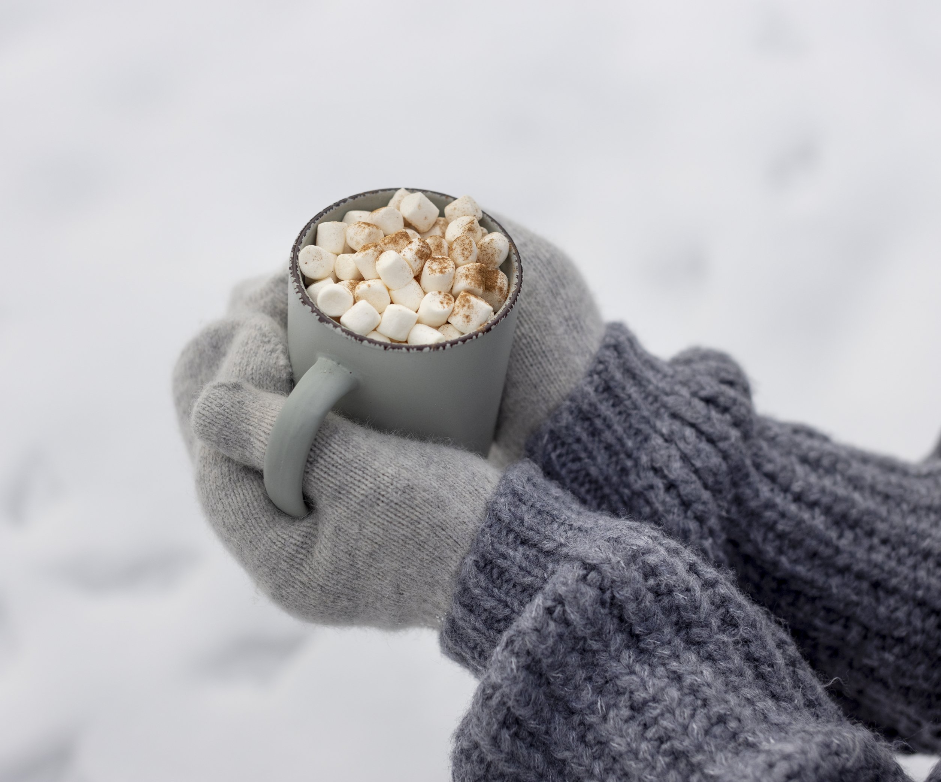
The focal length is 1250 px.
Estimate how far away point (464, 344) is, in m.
0.46
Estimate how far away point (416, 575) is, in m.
0.49
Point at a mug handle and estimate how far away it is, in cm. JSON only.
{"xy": [302, 431], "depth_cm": 45.4}
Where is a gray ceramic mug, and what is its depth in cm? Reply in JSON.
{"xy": [386, 372], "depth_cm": 46.0}
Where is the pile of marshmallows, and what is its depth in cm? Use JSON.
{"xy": [407, 270], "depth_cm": 46.3}
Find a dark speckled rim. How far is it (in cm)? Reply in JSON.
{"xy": [388, 345], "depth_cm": 44.8}
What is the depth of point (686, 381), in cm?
55.3
